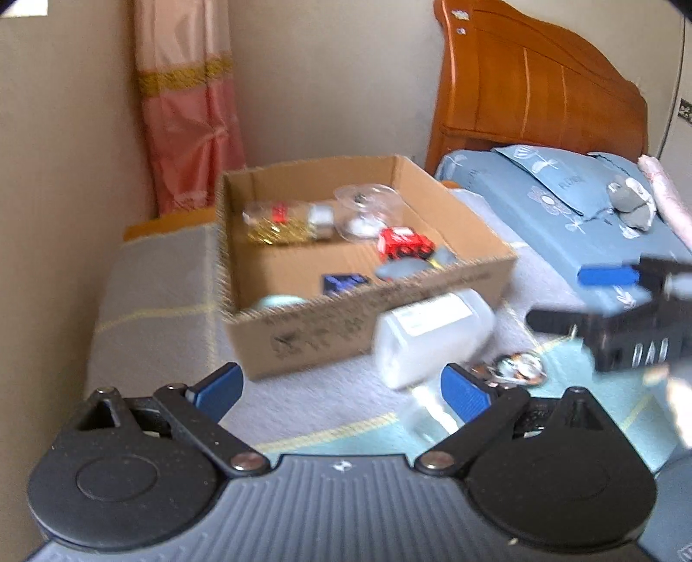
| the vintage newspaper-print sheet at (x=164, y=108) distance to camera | not in this picture |
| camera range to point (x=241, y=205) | 39.0 cm |
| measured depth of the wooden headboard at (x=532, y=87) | 89.4 cm |
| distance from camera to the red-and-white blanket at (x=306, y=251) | no red-and-white blanket in this image |
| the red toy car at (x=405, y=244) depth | 31.0 cm |
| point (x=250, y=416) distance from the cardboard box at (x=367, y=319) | 11.5 cm |
